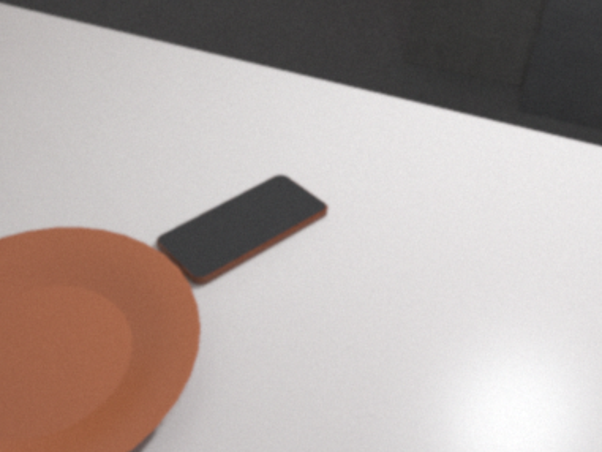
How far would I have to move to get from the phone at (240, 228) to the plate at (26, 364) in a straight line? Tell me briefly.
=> 20.4 cm
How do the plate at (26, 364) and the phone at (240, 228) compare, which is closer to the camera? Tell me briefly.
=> The plate, by the look of it.
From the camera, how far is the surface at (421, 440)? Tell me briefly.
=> I'd say 43.3 cm.
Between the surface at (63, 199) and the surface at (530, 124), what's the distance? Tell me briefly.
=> Roughly 156.0 cm in a straight line.
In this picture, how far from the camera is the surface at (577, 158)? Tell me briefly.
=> 65.9 cm, roughly.
